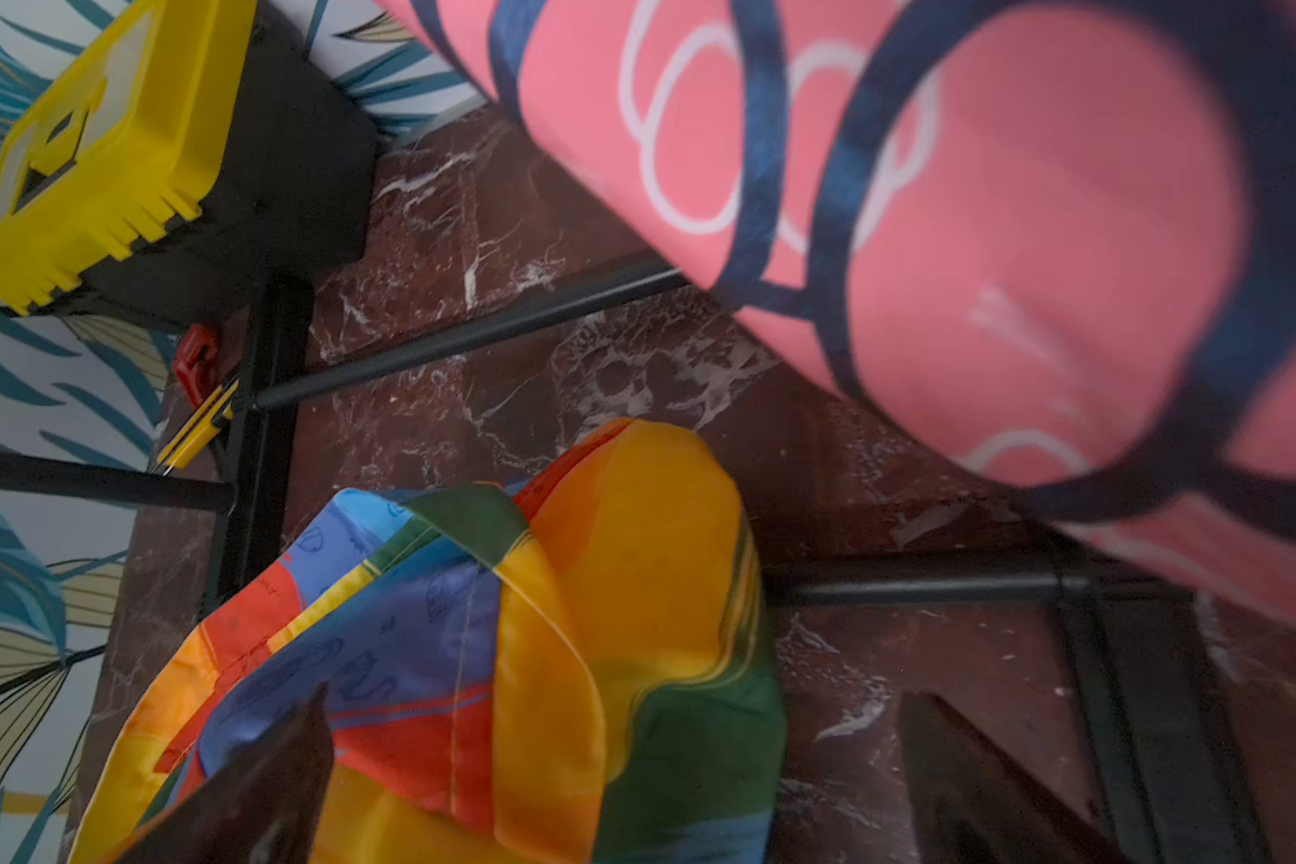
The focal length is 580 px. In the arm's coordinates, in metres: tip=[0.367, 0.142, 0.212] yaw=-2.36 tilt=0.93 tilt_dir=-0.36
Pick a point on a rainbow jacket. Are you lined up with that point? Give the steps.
Rainbow jacket: at (482, 655)
Going straight down, the gripper lands at: (753, 687)
Gap right in the picture ≈ -0.043 m
Gap up in the picture ≈ 0.008 m
Picture right, in the arm's axes = (cos(yaw), sin(yaw)) = (cos(-2.36), sin(-2.36)) = (-0.710, -0.704)
Picture up, in the arm's axes = (-sin(yaw), cos(yaw)) = (0.704, -0.710)
Move = gap right × picture right + gap up × picture up = -0.043 × (-0.710, -0.704) + 0.008 × (0.704, -0.710) = (0.036, 0.025) m
Target = tip + move = (0.367, 0.142) + (0.036, 0.025) = (0.403, 0.167) m
Distance to move = √(0.036² + 0.025²) = 0.044 m
Lined up (within 0.02 m)? 0.044 ≥ 0.02, so no
